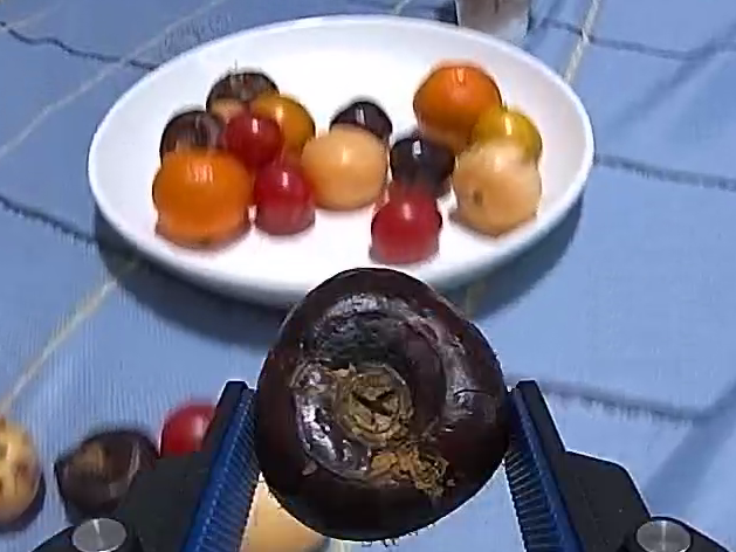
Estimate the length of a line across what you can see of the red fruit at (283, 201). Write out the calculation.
Physical size: about 3.5 cm
Edges: (280, 158), (286, 234)
Apparent size = sqrt((286 - 280)^2 + (234 - 158)^2) = 76 px
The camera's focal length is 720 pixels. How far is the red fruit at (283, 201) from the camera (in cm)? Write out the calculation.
Distance from the camera = focal length * physical size / apparent size = 720 * 3.5 / 76 = 33.2 cm
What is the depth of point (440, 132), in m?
0.37
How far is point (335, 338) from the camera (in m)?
0.12
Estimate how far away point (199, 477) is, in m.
0.09
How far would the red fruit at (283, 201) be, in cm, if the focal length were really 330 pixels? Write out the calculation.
Distance from the camera = focal length * physical size / apparent size = 330 * 3.5 / 76 = 15.2 cm
